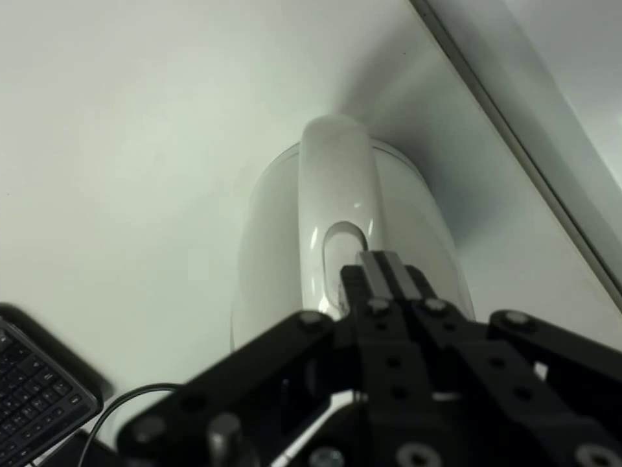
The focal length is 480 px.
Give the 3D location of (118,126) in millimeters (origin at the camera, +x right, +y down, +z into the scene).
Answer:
(-160, -89, 390)

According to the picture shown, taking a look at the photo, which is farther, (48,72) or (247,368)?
(48,72)

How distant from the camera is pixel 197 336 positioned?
478mm

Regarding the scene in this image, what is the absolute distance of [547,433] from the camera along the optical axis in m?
0.079

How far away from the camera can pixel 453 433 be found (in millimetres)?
78

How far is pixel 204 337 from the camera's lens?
18.81 inches

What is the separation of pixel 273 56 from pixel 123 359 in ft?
1.121

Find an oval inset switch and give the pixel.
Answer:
(336,250)

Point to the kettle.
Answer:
[272,260]

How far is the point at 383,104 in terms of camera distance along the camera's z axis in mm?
374

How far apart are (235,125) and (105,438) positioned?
1.309 ft

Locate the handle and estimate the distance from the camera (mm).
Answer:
[336,162], 197 mm

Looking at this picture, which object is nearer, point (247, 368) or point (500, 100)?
point (247, 368)

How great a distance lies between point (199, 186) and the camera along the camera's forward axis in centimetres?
41.0

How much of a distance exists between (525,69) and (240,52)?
0.665 feet

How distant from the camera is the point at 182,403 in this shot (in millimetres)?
90

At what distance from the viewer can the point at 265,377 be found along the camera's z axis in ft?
0.321

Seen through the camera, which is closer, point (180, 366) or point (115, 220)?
point (115, 220)

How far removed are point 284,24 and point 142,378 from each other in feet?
1.249

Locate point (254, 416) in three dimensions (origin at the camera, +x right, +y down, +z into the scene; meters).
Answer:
(-0.011, 0.037, 0.095)
